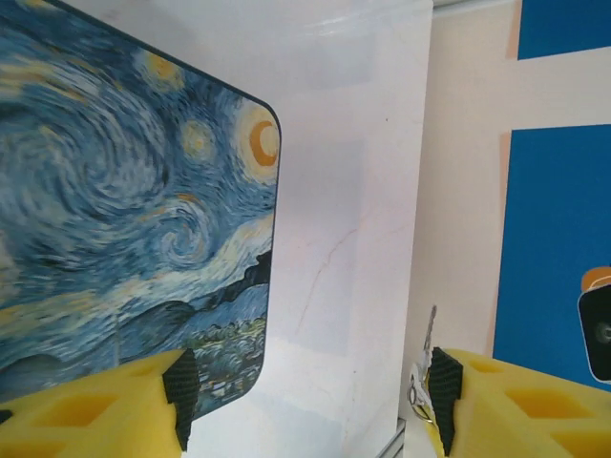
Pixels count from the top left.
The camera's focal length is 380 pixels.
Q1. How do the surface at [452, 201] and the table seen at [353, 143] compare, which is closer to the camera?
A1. the table seen at [353, 143]

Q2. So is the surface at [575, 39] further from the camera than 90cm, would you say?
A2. no

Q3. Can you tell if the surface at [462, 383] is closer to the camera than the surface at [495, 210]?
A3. yes

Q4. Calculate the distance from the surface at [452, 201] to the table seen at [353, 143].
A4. approx. 30.0cm

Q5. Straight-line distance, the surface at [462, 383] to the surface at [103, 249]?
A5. approx. 9.8cm

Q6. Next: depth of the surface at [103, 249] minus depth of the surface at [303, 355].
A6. approx. -23.9cm

